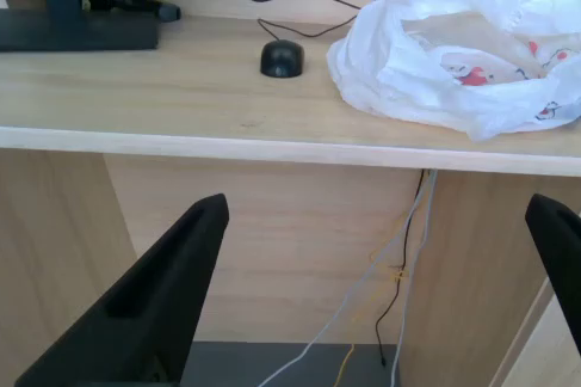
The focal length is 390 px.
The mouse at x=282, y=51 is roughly 48 millimeters across.
